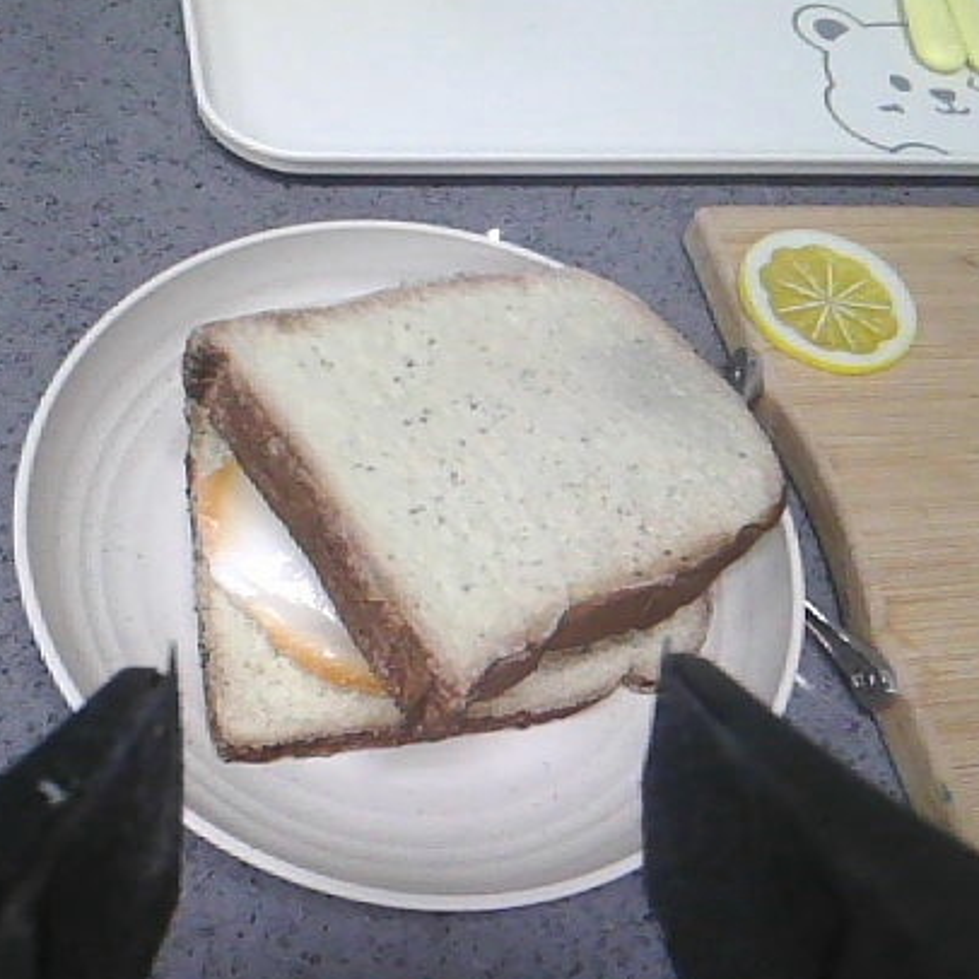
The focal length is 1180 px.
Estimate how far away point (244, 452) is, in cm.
27.2
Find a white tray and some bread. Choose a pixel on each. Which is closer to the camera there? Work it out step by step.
White tray: at (346, 54), depth ≈ 43.6 cm
Bread: at (512, 471), depth ≈ 27.8 cm
Compare the depths: 27.8 < 43.6
Closer: bread
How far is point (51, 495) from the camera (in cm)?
29.0
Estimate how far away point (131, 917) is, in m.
0.10
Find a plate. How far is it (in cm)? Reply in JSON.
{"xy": [517, 816], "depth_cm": 28.1}
